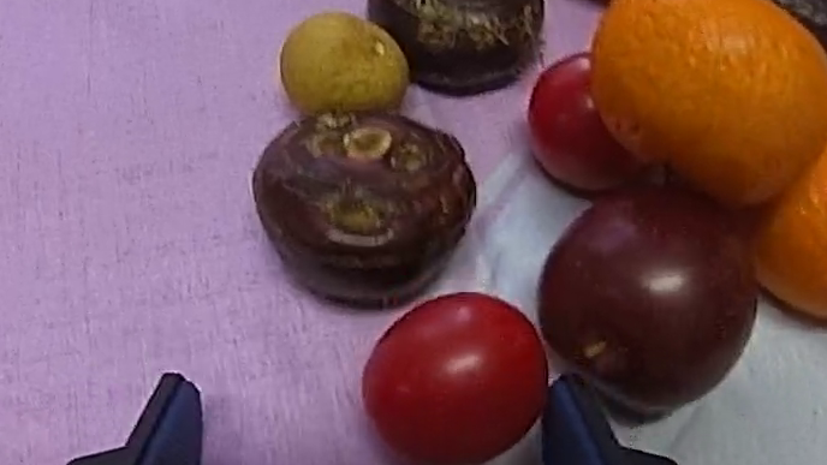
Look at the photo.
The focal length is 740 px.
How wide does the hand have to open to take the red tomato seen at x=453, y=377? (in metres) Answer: 0.031m
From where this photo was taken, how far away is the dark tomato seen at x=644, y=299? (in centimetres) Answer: 11.1cm
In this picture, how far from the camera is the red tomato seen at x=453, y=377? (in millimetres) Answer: 110mm
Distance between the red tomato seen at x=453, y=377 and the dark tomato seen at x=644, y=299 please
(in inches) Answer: 1.3in
